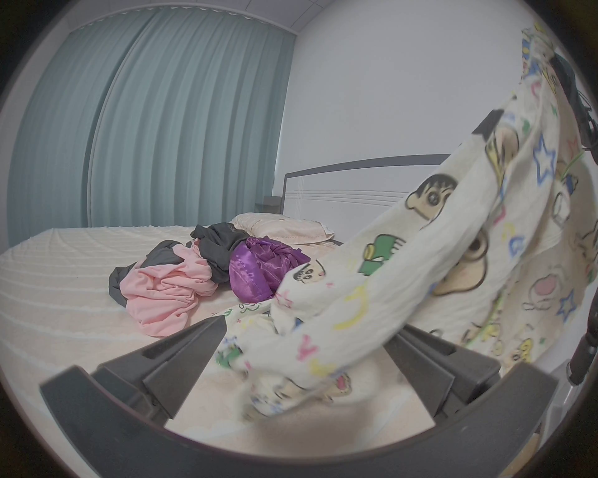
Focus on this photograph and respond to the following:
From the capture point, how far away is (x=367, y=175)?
69.7 centimetres

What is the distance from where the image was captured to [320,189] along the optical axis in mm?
972

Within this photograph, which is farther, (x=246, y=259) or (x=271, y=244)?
(x=271, y=244)

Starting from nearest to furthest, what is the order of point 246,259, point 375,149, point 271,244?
point 246,259 → point 271,244 → point 375,149

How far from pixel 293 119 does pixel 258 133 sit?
379 mm

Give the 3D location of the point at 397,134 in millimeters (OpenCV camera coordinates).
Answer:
(428, -448, 553)

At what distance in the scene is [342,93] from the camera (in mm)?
784

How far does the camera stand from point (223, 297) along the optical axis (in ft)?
1.033

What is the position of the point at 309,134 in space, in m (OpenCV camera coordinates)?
(0.084, -0.786, 1.083)

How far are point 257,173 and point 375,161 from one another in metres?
1.209

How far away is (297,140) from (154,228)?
123.0 cm

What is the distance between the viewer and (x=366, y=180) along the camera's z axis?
705 mm

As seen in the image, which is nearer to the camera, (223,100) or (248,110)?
(223,100)

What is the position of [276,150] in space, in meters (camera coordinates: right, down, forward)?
(-0.226, -0.910, 1.536)

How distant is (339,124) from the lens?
0.831 metres

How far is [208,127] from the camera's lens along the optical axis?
1.118 meters

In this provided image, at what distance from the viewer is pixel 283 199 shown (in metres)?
1.371

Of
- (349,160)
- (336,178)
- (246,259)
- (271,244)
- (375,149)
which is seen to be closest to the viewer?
(246,259)

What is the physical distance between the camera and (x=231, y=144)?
1298mm

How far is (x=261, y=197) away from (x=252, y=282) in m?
1.479

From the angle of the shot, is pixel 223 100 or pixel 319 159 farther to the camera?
pixel 223 100

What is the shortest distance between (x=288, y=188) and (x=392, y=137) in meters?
0.881

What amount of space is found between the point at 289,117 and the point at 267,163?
0.507m
